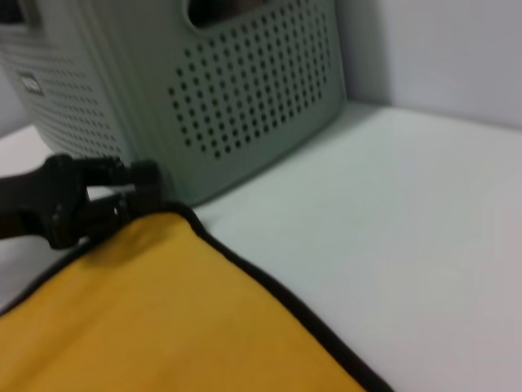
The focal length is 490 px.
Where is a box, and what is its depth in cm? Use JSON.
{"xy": [245, 91], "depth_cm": 40.7}
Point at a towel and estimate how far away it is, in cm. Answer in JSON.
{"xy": [148, 319], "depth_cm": 28.8}
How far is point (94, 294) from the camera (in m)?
0.32
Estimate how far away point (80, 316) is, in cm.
30.3
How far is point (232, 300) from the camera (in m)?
0.29
